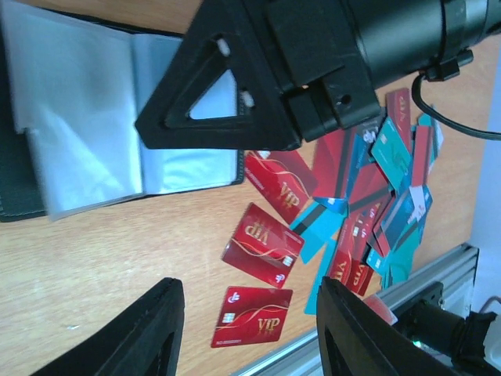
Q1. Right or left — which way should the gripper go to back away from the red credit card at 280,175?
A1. left

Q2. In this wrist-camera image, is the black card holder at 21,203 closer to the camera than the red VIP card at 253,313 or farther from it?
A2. closer

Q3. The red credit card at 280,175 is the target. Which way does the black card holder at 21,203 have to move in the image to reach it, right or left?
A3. right

